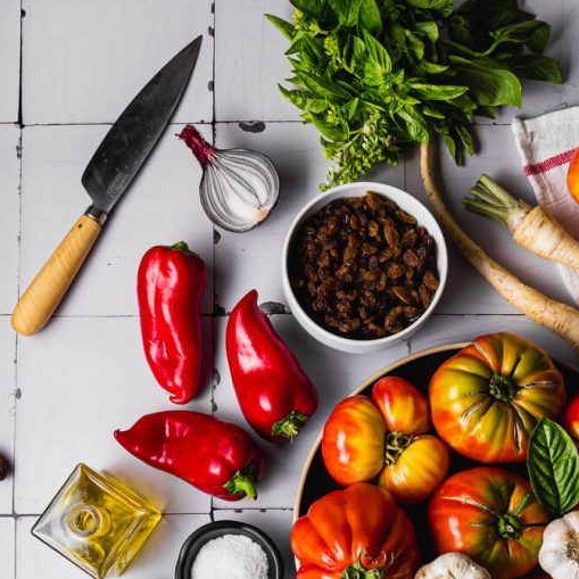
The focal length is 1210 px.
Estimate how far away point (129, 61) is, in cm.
93.1
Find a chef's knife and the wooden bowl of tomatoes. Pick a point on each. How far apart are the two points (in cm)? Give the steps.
Chef's knife: at (107, 184), depth ~ 91.4 cm
Wooden bowl of tomatoes: at (477, 526), depth ~ 77.7 cm
Difference across the image ~ 36.2 cm
Depth difference = 91.4 - 77.7 = 13.7 cm
Straight-line distance = sqrt(difference across the image**2 + depth difference**2) = sqrt(36.2**2 + 13.7**2) = 38.7 cm
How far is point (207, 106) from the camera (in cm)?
92.5
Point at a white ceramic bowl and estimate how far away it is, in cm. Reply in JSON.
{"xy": [402, 205], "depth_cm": 86.6}
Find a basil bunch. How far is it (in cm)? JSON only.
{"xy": [404, 58], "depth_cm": 84.2}
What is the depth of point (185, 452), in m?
0.883
